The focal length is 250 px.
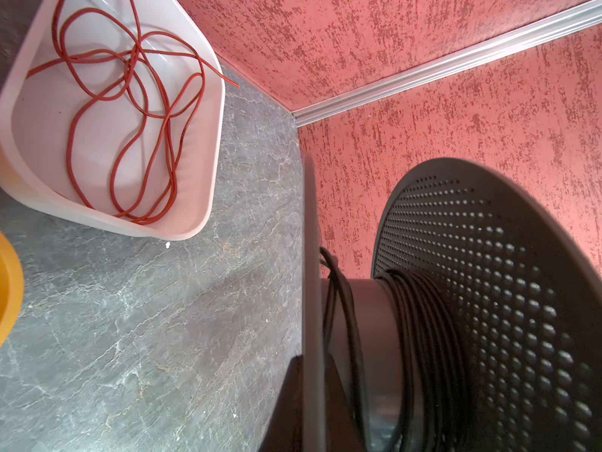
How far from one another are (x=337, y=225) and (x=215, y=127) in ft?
1.63

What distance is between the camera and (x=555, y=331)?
0.204 feet

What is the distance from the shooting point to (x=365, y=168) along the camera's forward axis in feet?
2.33

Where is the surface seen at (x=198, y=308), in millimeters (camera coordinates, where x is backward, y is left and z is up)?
(-337, 133, -100)

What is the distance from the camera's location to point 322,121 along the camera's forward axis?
75.3 centimetres

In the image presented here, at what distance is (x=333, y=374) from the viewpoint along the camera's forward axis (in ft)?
0.27

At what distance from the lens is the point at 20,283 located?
0.492 feet

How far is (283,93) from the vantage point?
63.6 cm

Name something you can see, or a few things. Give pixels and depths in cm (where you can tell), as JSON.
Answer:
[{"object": "black cable", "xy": [421, 332]}, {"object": "white tray", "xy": [218, 117], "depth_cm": 32.3}]

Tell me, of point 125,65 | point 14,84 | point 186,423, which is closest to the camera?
point 14,84

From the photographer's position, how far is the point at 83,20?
0.24 m

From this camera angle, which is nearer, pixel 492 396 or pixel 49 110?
pixel 492 396

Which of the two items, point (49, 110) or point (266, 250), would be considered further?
point (266, 250)

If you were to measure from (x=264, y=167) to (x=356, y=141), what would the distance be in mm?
316

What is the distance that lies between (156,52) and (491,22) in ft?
2.01

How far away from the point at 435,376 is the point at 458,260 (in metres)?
0.04

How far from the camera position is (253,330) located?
17.00 inches

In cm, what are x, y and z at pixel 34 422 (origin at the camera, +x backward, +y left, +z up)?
(-19.4, 19.5, -13.4)
